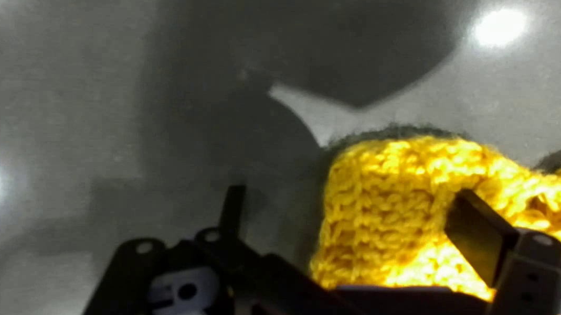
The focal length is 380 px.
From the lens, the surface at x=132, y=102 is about 0.16 m away.
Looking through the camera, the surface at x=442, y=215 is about 0.15 m away.
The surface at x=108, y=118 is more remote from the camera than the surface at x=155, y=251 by 0.05 m.
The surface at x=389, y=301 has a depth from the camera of 0.09 m.
